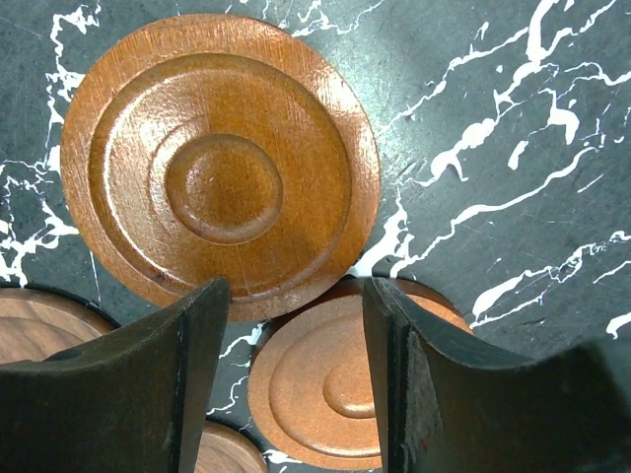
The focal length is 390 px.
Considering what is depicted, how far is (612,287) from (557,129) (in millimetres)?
86

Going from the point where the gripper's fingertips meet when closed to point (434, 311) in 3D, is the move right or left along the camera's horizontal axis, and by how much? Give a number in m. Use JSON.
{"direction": "right", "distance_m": 0.058}

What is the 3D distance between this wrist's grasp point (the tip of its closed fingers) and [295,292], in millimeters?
5

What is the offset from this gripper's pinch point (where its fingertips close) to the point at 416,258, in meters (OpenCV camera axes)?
(0.051, -0.009, 0.015)

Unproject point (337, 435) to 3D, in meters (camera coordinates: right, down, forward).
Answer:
(0.011, 0.097, 0.192)

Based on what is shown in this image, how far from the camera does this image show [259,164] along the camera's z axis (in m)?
0.14

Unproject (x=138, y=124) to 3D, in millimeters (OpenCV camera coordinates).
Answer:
(-59, -38, 127)

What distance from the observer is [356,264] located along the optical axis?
0.536ft

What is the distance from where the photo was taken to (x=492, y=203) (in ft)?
0.52

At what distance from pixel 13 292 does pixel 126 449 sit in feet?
0.40

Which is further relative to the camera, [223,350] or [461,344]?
[223,350]

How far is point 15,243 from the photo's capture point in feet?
0.48

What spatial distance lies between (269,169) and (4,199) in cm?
9.8

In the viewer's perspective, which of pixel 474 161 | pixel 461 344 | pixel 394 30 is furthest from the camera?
pixel 474 161

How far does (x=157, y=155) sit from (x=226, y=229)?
35 millimetres

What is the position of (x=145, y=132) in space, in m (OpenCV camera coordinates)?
(-0.057, -0.036, 0.128)

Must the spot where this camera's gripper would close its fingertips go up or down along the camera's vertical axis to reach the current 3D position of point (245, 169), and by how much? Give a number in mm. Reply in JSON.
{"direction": "up", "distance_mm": 42}

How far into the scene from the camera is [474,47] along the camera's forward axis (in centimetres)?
13.3

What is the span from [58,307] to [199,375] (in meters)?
0.08

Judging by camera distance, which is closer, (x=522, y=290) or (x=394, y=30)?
(x=394, y=30)

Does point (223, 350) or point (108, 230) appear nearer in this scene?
point (108, 230)

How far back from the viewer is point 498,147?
0.485 feet

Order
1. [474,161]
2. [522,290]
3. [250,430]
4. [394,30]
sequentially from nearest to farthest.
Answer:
[394,30] < [474,161] < [522,290] < [250,430]

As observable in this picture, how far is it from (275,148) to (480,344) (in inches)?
3.56

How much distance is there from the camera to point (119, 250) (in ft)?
0.47

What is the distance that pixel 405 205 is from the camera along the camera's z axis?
0.15 metres

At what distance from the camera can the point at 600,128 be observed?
14.8cm
